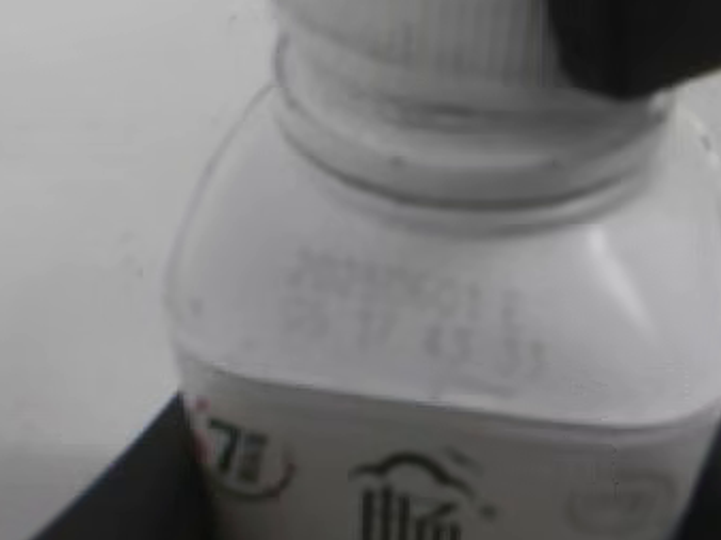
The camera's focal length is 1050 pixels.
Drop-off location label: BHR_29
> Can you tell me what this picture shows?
A blurry close-up of a white bottle with faint printed numbers on its shoulder and a label below, against a pale background, with dark shapes at the edges.
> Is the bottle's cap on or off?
The cap is on the bottle.
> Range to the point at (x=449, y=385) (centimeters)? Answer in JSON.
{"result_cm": 8.9}
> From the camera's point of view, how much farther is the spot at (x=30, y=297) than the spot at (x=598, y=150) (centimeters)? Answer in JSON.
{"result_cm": 15.3}
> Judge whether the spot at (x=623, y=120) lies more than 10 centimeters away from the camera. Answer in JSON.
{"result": false}
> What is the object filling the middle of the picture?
It is a white bottle with a ribbed cap and a printed label.
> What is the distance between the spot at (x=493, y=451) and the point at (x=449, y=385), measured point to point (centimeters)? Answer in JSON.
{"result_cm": 0.7}
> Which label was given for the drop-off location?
BHR_29
